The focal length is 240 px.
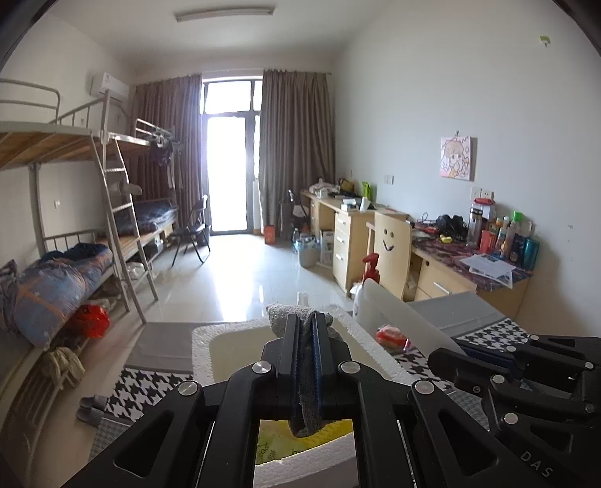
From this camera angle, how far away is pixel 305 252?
2.673 m

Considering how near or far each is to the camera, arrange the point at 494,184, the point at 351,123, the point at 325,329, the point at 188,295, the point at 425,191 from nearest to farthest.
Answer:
the point at 325,329
the point at 494,184
the point at 425,191
the point at 188,295
the point at 351,123

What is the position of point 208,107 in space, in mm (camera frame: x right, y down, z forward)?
(-1477, -2214, 3208)

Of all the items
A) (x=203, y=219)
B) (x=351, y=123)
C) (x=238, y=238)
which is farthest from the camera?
(x=238, y=238)

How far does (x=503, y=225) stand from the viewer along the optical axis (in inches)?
36.61

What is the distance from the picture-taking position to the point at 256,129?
11.402ft

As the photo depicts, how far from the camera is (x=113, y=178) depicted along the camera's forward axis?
146.5 centimetres

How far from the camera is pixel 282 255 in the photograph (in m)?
2.999

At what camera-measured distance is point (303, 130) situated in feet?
11.409

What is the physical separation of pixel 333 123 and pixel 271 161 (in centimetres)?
119.0

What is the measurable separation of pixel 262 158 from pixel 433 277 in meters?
3.170

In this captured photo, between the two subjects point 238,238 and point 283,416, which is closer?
point 283,416

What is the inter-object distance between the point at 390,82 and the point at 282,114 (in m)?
1.904

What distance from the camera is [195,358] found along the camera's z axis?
0.610 feet

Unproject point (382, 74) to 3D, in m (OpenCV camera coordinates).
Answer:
(0.861, -1.831, 1.984)

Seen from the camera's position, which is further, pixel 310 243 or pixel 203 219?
pixel 203 219

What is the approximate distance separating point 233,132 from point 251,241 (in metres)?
1.768

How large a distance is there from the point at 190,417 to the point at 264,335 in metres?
0.196

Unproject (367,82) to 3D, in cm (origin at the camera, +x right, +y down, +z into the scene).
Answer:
(78.8, -195.8, 232.4)

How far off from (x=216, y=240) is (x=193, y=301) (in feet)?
5.775

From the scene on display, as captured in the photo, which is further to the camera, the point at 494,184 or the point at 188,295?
the point at 188,295

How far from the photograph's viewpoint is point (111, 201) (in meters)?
1.498

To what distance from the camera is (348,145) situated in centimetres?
313.4
